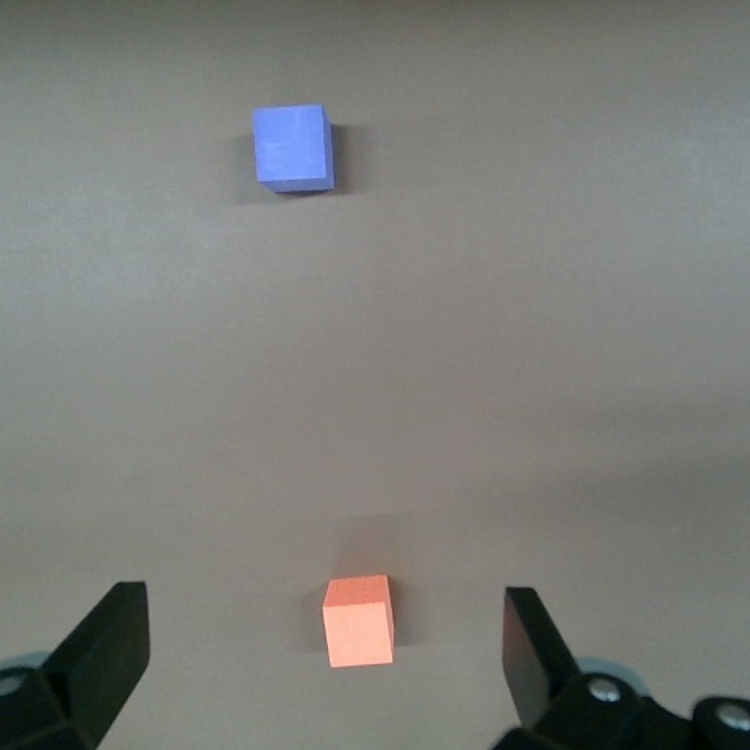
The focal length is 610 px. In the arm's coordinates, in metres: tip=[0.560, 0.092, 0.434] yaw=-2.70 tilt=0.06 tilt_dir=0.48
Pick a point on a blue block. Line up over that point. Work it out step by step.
Blue block: at (292, 136)
Where the gripper would land: (384, 385)
Error right in the picture ≈ -0.072 m
Error up in the picture ≈ 0.221 m
Picture right, in the arm's axes = (cos(yaw), sin(yaw)) = (cos(-2.70), sin(-2.70)) = (-0.904, -0.427)
Picture up, in the arm's axes = (-sin(yaw), cos(yaw)) = (0.427, -0.904)
Move = error right × picture right + error up × picture up = -0.072 × (-0.904, -0.427) + 0.221 × (0.427, -0.904) = (0.159, -0.169) m
Target = tip + move = (0.560, 0.092) + (0.159, -0.169) = (0.719, -0.077) m
Length of the move = √(0.159² + (-0.169)²) = 0.232 m
Lined up before the move (within 0.02 m)? 0.232 ≥ 0.02, so no
